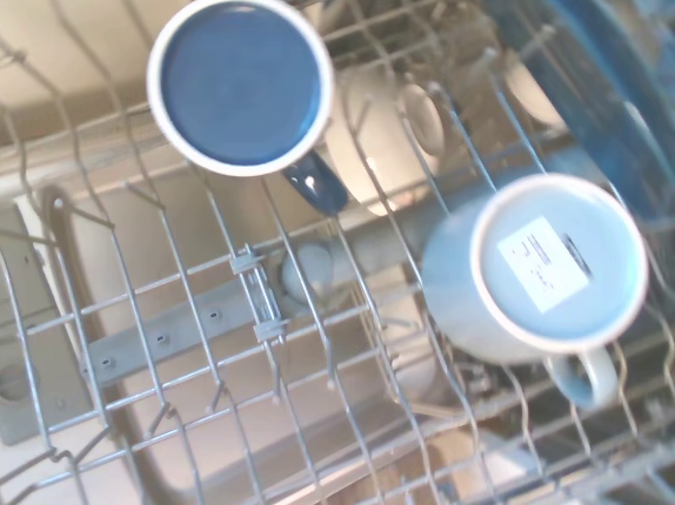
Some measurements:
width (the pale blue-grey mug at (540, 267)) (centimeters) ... 10.1
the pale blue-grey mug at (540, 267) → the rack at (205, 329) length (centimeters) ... 21.6
